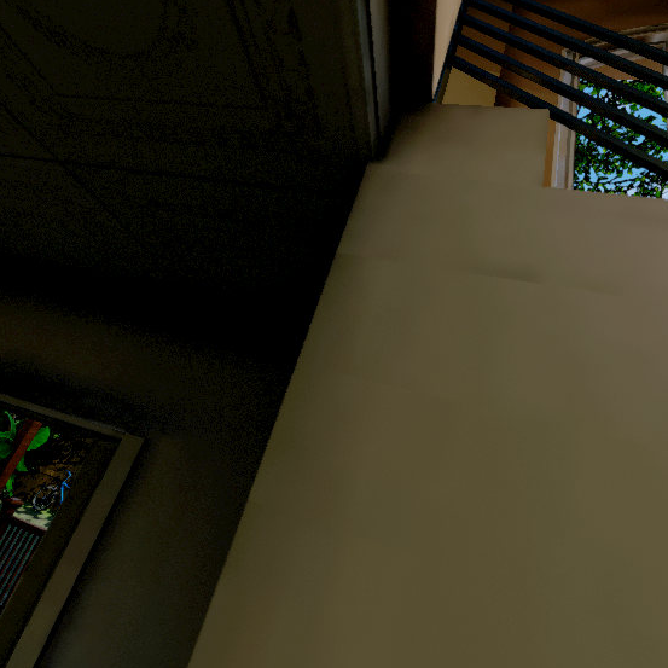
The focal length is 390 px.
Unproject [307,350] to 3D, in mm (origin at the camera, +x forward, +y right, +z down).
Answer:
(657, -43, 27)

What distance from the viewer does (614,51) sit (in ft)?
7.51

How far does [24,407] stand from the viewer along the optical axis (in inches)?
73.6

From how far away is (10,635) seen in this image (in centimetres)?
151

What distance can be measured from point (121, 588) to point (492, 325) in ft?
5.44

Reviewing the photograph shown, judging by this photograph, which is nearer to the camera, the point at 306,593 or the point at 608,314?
the point at 306,593

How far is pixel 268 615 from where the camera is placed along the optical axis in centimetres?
51

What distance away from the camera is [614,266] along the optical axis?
62cm

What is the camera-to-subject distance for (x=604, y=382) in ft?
1.80

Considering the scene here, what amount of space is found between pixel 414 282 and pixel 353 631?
505mm

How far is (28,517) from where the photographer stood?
9685mm

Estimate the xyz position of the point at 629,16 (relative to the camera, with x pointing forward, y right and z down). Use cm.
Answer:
(234, 195, -209)

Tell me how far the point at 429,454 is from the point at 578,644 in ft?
0.84

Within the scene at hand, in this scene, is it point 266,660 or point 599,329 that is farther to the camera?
point 599,329

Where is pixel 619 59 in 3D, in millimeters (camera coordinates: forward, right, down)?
(879, 699, -672)

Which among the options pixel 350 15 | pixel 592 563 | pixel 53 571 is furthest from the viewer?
pixel 53 571

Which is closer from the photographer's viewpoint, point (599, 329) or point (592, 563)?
point (592, 563)

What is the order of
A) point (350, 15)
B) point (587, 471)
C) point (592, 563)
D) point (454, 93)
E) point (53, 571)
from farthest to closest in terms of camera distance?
1. point (454, 93)
2. point (53, 571)
3. point (350, 15)
4. point (587, 471)
5. point (592, 563)

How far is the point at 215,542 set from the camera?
59.4 inches

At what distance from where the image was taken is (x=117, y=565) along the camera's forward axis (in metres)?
1.54

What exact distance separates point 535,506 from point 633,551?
11 centimetres

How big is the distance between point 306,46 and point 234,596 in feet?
2.76

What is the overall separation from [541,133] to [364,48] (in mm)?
413
